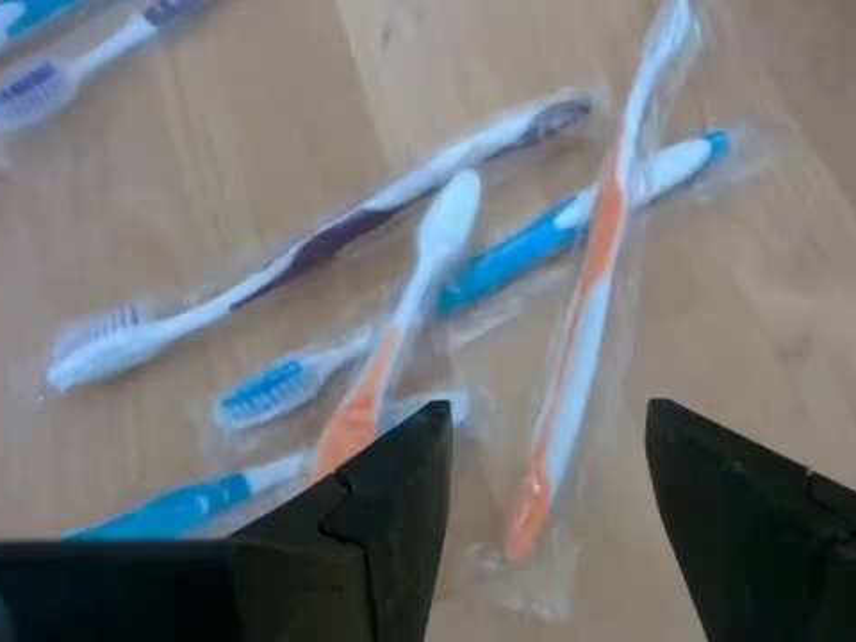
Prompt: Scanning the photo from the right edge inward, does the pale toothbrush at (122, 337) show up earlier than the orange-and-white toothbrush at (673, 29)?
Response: no

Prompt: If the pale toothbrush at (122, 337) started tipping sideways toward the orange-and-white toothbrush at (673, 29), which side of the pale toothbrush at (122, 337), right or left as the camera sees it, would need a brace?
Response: right

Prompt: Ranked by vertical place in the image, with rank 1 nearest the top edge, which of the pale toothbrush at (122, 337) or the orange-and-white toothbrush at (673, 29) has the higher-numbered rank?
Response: the pale toothbrush

